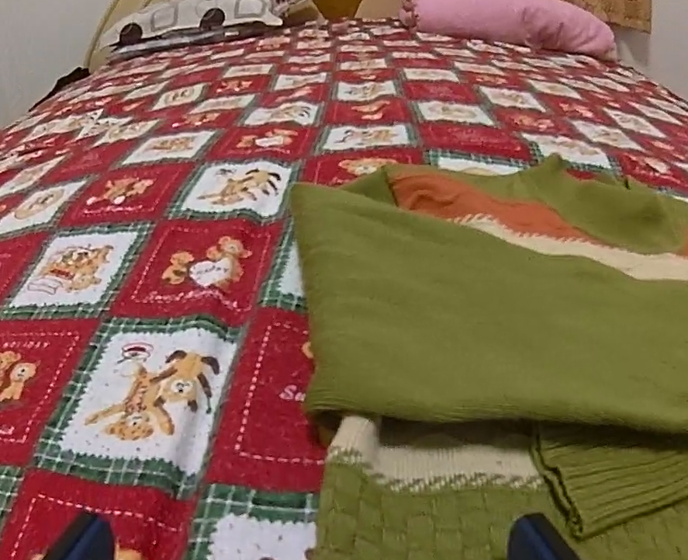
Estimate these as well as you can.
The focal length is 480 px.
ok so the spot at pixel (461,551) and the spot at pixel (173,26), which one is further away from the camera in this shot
The spot at pixel (173,26)
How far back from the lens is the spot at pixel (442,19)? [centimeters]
101.8 centimeters
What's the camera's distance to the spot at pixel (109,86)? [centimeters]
88.7 centimeters
